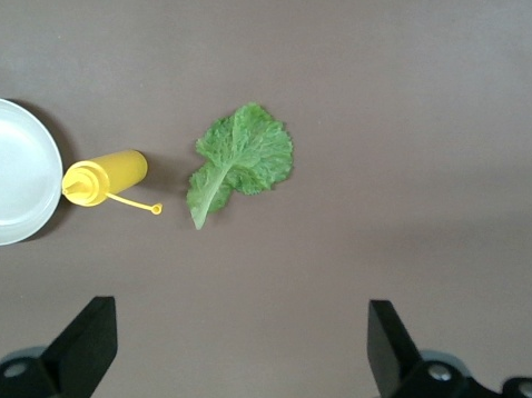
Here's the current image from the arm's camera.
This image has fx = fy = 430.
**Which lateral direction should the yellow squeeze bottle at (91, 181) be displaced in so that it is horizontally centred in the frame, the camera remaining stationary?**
Right

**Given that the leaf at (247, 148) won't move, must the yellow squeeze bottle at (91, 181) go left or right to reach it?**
Right

